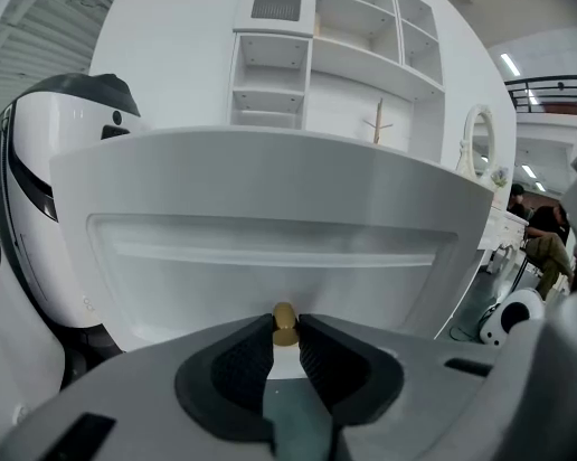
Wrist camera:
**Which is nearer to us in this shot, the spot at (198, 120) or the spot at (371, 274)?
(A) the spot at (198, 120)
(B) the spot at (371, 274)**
B

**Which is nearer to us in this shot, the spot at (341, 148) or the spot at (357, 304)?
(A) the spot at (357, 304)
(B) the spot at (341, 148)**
B

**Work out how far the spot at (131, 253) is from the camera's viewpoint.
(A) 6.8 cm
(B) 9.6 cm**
B

